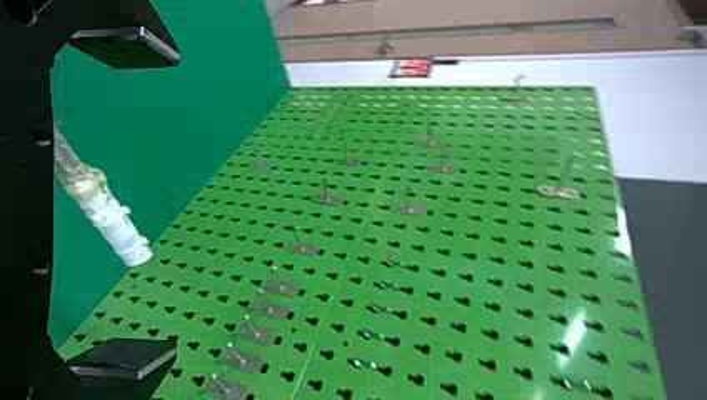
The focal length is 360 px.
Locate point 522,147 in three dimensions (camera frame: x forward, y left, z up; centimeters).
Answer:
(88.7, -41.4, 13.8)

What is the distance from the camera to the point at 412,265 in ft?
2.28

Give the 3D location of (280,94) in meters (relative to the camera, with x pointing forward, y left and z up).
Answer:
(1.296, 0.267, 0.394)

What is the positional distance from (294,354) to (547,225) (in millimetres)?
535

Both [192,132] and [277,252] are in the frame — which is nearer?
[277,252]

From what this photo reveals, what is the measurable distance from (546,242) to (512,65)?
963 millimetres

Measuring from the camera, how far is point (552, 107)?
39.09 inches

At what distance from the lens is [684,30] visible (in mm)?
1338

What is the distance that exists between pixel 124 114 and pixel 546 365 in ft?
3.04

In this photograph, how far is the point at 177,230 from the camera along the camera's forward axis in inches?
34.78

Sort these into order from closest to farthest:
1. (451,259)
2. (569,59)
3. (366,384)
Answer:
(366,384) < (451,259) < (569,59)

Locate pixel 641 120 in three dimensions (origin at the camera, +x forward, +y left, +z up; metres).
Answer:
(1.002, -0.805, 0.233)

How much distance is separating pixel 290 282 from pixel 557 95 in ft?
2.98

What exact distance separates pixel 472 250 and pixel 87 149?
0.79m

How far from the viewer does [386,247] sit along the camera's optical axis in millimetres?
737

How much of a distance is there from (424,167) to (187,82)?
641 millimetres

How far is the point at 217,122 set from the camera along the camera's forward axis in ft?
3.37

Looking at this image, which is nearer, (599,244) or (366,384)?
(366,384)

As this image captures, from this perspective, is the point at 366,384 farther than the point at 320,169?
No

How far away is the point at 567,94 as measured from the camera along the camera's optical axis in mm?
1030

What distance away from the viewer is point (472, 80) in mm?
1364

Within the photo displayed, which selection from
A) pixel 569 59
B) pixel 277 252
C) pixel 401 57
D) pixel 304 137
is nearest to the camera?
pixel 277 252

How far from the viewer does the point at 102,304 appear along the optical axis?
756 millimetres
